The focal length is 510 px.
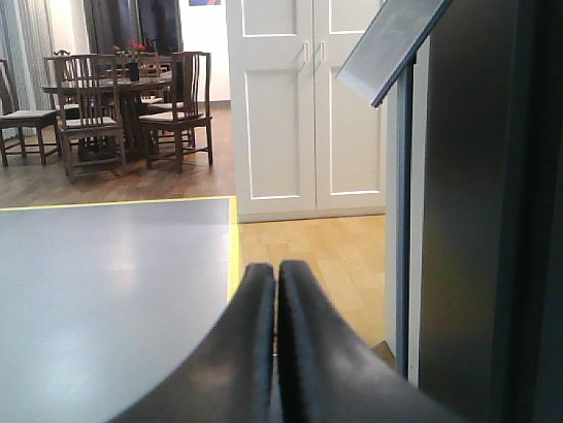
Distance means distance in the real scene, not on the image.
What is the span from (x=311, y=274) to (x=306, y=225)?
108.19 inches

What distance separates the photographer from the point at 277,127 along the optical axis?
2.78 m

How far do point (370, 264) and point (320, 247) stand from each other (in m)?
0.31

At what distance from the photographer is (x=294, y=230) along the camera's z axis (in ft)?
9.19

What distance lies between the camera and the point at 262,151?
282.2 centimetres

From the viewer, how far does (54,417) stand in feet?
5.02

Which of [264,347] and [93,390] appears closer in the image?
[264,347]

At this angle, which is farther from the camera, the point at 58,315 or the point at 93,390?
the point at 58,315

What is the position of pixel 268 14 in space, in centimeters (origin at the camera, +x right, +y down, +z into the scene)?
(-6.6, -100.8, 255.4)

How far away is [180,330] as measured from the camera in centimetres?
192.5

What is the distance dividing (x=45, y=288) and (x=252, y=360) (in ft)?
8.24

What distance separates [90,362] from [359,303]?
1001 mm

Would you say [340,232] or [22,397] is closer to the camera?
[22,397]

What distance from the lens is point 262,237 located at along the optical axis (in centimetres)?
273.2

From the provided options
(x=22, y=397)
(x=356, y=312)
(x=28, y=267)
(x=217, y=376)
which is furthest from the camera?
(x=28, y=267)

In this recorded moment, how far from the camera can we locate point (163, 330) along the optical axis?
1.93 meters

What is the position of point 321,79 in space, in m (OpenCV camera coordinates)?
(0.214, -0.707, 2.700)

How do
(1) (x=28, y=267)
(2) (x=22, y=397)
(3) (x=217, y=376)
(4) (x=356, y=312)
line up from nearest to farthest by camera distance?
(3) (x=217, y=376)
(2) (x=22, y=397)
(4) (x=356, y=312)
(1) (x=28, y=267)

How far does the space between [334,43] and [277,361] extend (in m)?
2.69

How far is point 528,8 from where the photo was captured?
296mm

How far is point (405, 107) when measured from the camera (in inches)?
32.73

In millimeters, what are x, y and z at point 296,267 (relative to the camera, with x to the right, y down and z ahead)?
(3, 13, 115)

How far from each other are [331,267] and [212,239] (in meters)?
0.71
